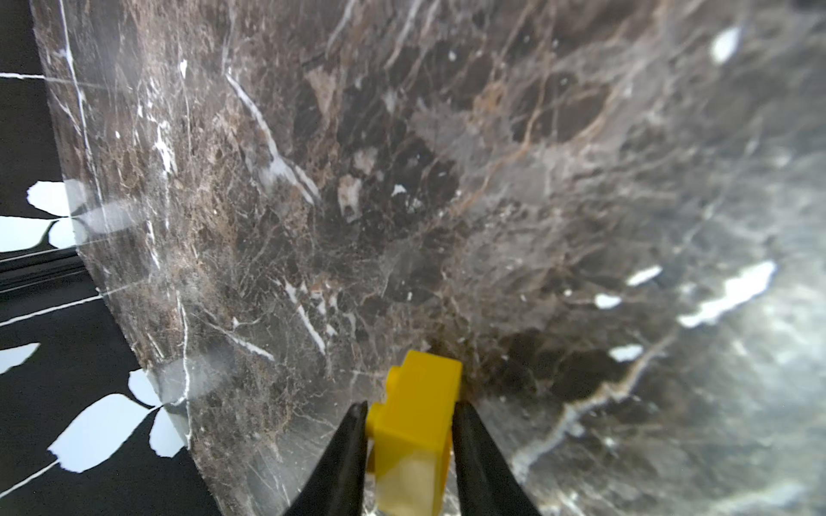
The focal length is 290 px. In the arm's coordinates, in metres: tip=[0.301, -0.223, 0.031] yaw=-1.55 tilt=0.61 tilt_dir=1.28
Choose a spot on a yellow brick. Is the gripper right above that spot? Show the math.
Yellow brick: at (415, 428)
Where the gripper would land: (406, 413)
Offset right in the picture: about 0.010 m
Offset up in the picture: about 0.009 m (measured in the arm's xy plane; from this camera angle, the point appears below the landing spot)
Picture right, in the arm's axes = (cos(yaw), sin(yaw)) = (cos(-1.55), sin(-1.55)) = (0.021, -1.000)
Picture up, in the arm's axes = (-sin(yaw), cos(yaw)) = (1.000, 0.021)
Move = offset right * picture right + offset up * picture up = 0.010 * (0.021, -1.000) + 0.009 * (1.000, 0.021) = (0.009, -0.010) m
Target = tip + move = (0.301, -0.223) + (0.009, -0.010) = (0.310, -0.233) m
Length of the move = sqrt(0.009^2 + (-0.010)^2) = 0.013 m
Lined up (within 0.02 m)? 0.013 < 0.02, so yes
